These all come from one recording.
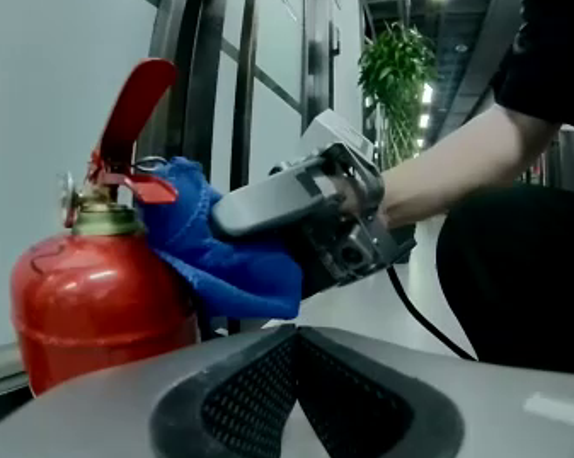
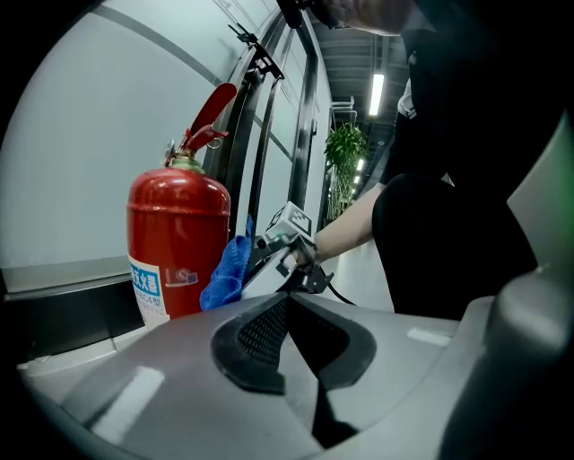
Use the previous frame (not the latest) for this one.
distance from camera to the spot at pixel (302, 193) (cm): 17.2
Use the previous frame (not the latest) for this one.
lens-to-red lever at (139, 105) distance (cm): 11.9
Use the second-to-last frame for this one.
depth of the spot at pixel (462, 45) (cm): 330.6
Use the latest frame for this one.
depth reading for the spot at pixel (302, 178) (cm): 123.1
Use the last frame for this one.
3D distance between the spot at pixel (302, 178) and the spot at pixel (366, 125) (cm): 387.8
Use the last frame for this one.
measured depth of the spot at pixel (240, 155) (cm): 54.1
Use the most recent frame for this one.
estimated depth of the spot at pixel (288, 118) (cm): 89.7
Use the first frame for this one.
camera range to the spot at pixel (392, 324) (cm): 87.5
